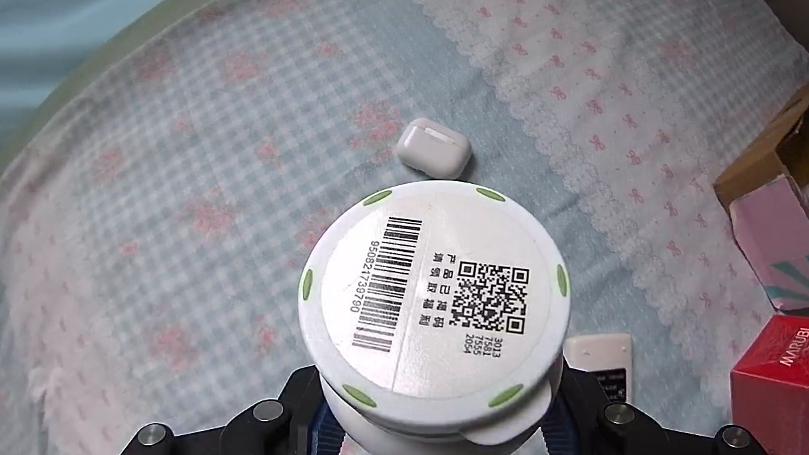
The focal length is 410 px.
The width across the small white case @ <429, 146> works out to 5.9 centimeters.
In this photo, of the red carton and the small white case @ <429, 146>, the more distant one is the small white case.
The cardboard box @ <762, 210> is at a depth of 30.5 centimeters.
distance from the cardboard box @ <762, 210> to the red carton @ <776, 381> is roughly 28.9 centimeters
